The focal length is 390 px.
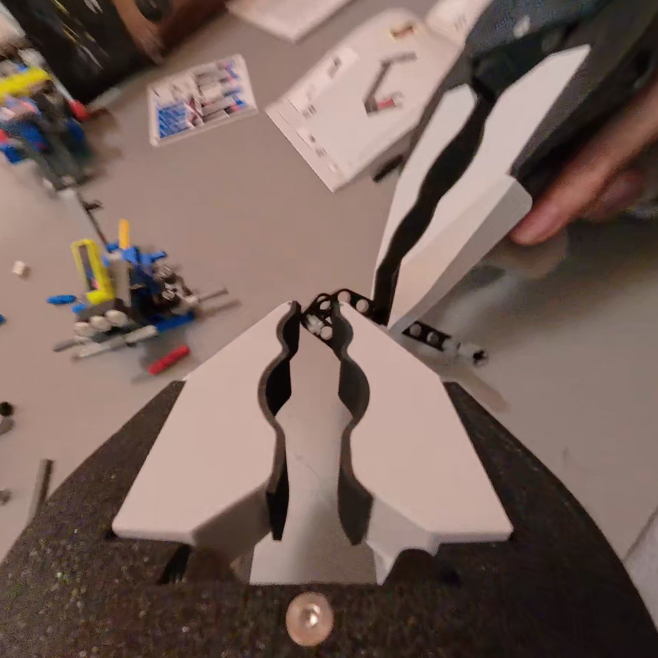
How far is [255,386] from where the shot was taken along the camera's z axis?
0.093 m

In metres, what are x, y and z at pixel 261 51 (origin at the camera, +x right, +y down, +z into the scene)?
(-0.059, -0.231, 0.341)

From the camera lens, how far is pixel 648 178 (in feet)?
0.566

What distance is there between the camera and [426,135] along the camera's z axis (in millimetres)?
175

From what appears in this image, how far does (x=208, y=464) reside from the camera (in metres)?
0.073

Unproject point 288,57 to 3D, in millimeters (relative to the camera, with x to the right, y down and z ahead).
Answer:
(-35, -218, 330)

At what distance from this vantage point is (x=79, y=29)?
0.997 ft

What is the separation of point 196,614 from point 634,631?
0.058 metres

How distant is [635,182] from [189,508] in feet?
0.653

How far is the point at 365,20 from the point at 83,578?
0.407m

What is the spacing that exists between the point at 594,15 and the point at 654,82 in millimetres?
28

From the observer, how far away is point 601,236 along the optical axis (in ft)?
0.689

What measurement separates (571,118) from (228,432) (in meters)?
0.127

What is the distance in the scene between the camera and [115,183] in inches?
11.42

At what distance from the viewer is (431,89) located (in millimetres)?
272

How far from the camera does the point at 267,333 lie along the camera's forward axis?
0.375ft

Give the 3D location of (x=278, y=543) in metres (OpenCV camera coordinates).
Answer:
(-0.023, 0.092, 0.162)
